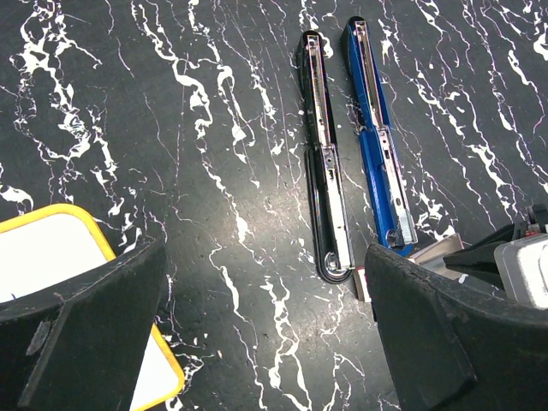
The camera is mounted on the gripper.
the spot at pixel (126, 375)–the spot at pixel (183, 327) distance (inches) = 10.1
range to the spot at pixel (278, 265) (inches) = 14.7
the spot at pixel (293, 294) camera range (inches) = 14.6
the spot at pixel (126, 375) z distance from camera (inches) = 4.3
